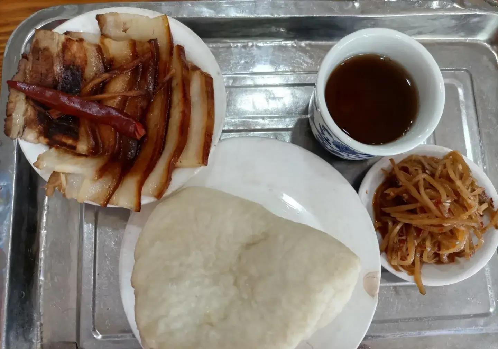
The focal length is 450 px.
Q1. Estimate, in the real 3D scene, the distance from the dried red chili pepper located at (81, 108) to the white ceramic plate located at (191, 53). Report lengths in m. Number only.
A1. 0.080

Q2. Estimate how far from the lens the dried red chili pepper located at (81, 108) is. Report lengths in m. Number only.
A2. 0.273

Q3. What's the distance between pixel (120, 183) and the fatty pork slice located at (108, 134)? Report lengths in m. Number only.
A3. 0.032

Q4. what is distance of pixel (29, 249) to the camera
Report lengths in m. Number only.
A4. 0.333

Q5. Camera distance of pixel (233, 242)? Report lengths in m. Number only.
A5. 0.269

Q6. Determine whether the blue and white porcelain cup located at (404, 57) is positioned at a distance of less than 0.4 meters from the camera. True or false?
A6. true

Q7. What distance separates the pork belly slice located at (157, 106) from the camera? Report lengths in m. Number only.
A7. 0.289

